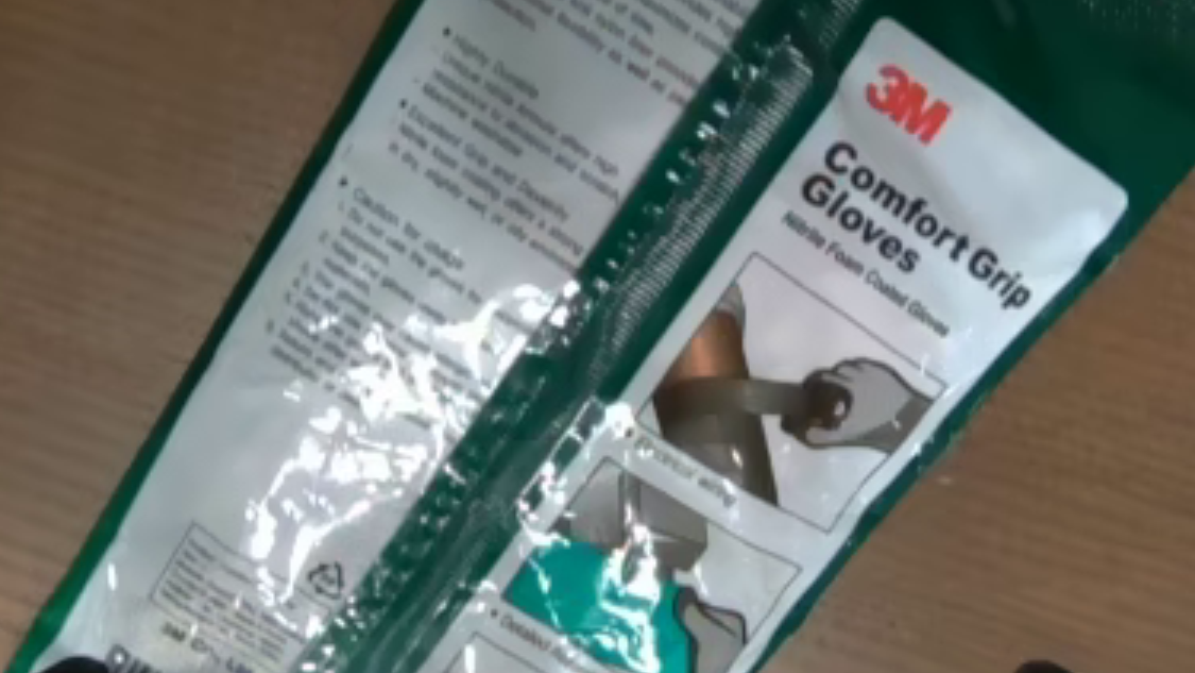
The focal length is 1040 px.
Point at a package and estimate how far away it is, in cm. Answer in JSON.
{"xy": [833, 36], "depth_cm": 19.0}
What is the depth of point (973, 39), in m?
0.189
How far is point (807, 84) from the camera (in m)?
0.192
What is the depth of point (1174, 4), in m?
0.187
